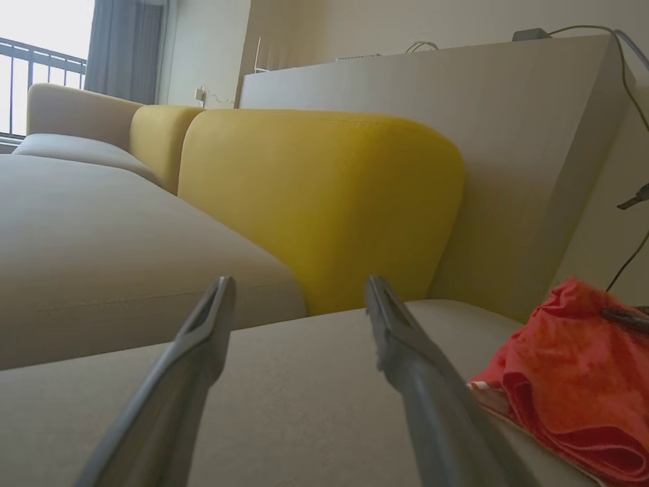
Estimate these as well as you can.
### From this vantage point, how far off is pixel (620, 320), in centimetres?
32.6 centimetres

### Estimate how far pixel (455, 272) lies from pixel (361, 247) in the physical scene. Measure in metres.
0.250 metres

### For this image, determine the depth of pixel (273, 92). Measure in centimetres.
134.0 centimetres

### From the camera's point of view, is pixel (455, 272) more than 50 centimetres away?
yes

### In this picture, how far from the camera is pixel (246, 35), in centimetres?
147.4 centimetres

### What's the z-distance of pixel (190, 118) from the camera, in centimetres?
132.6 centimetres

